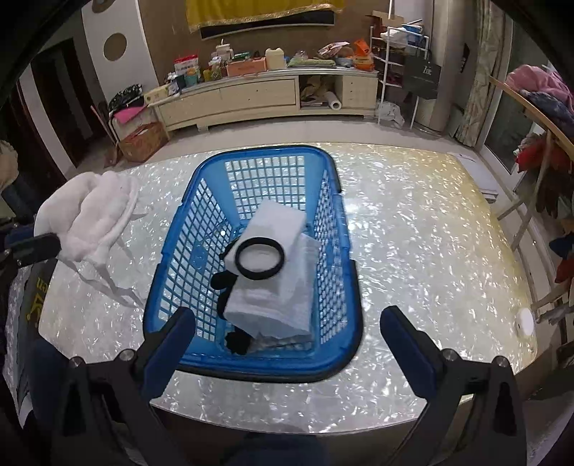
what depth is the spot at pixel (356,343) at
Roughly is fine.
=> 0.14 m.
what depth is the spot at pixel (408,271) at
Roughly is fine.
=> 0.30 m.
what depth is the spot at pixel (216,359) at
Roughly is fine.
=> 0.14 m.
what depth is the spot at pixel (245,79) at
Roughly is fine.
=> 1.19 m.
